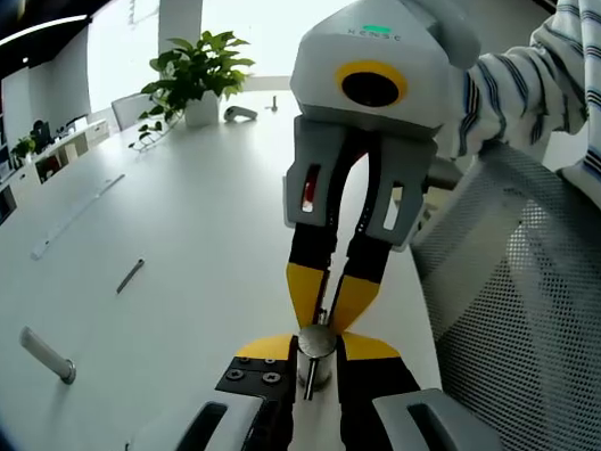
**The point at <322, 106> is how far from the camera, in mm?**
104 mm.

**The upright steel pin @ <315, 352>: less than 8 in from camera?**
Yep.

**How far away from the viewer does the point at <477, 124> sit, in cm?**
15.7 cm.

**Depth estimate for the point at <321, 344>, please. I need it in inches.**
4.4 in.

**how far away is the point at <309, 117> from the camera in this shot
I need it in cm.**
12.3 cm.

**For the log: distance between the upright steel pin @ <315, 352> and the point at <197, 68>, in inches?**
34.1 in.

